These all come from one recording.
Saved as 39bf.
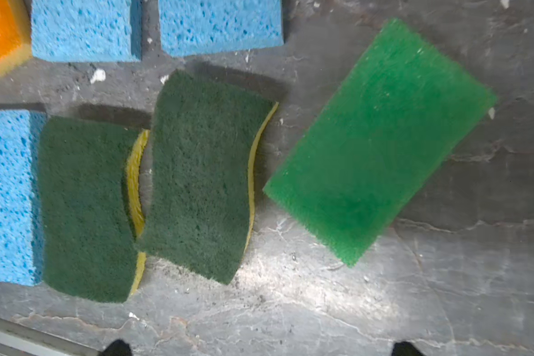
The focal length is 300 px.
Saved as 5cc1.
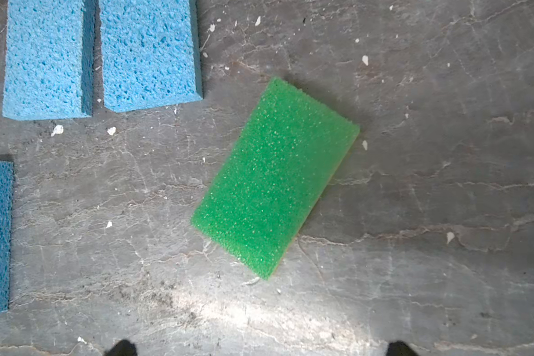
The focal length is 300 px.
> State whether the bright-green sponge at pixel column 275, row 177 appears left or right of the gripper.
right
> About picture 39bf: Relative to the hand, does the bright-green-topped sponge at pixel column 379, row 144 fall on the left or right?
right
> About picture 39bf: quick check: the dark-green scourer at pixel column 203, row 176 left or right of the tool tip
left
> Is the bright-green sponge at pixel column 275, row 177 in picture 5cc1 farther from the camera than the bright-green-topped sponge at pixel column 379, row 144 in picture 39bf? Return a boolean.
true
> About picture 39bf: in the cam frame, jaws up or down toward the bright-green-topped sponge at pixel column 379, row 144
up
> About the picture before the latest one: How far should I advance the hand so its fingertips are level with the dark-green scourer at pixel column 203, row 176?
10.4 cm
